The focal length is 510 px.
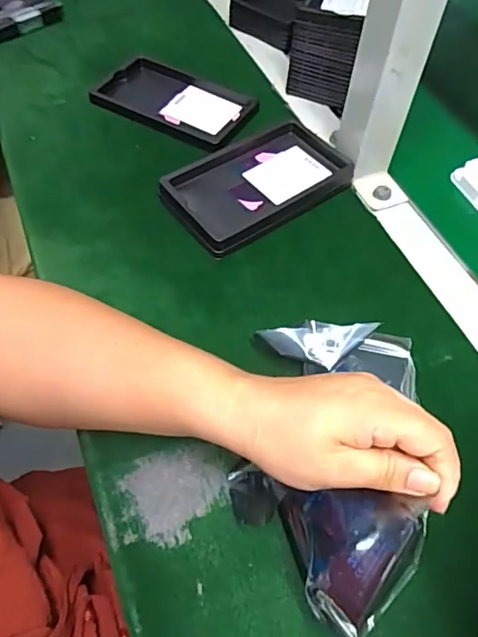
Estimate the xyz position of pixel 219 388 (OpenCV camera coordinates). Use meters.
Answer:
(-0.011, 0.038, 0.276)

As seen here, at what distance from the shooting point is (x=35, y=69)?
572mm

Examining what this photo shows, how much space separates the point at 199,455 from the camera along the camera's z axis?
33.7 cm

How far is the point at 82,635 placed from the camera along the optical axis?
0.978ft

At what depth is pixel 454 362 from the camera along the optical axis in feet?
1.267

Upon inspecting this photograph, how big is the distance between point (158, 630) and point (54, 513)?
21.1 centimetres

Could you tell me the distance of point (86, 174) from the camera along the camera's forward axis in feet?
1.580

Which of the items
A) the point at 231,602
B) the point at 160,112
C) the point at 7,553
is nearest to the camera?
the point at 7,553

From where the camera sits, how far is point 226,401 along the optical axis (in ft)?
0.888

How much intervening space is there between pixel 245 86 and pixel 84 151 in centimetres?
19.8

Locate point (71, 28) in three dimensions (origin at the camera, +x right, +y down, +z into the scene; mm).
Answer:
(-209, -363, 632)

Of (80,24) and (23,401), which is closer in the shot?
(23,401)

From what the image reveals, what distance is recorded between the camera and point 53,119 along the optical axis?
1.724 ft

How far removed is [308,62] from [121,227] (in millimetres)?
274

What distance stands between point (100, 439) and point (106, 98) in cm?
37.2

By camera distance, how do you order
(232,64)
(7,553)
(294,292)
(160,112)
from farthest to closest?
(232,64) → (160,112) → (294,292) → (7,553)

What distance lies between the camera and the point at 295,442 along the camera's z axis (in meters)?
0.248

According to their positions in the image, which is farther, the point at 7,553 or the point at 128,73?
the point at 128,73

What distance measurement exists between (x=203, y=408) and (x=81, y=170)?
1.025 feet

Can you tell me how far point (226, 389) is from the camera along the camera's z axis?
0.903 feet

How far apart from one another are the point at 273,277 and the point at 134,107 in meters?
0.259

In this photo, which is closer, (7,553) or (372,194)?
(7,553)

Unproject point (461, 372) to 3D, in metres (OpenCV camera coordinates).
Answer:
(0.167, 0.040, 0.381)
